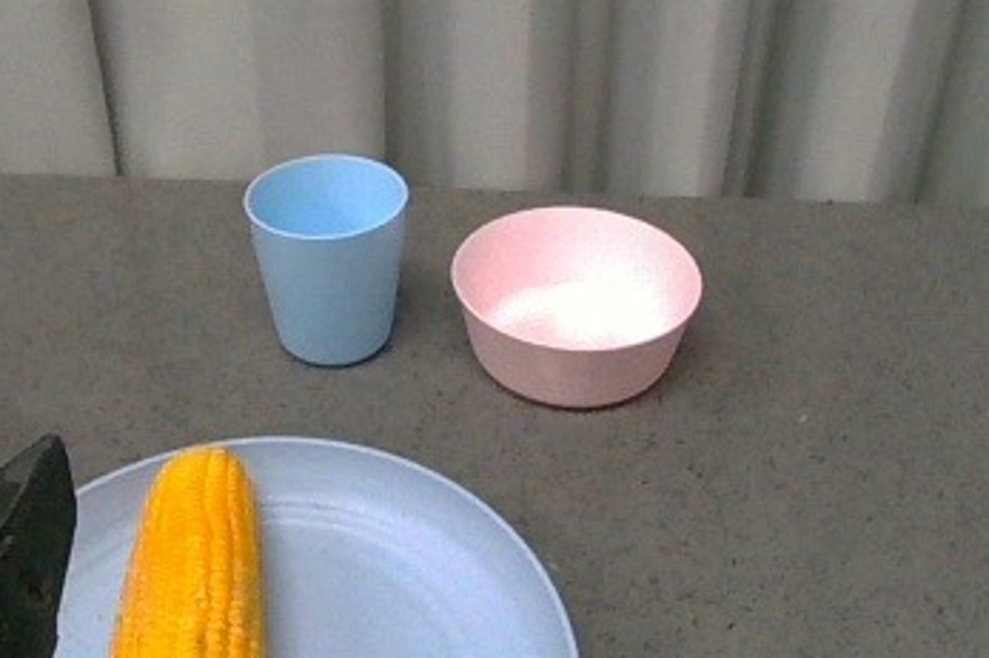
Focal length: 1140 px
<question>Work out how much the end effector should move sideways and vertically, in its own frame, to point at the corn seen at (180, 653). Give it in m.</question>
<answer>left by 0.086 m; down by 0.234 m</answer>
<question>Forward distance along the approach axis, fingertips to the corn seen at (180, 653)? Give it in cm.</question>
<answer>roughly 16.6 cm</answer>
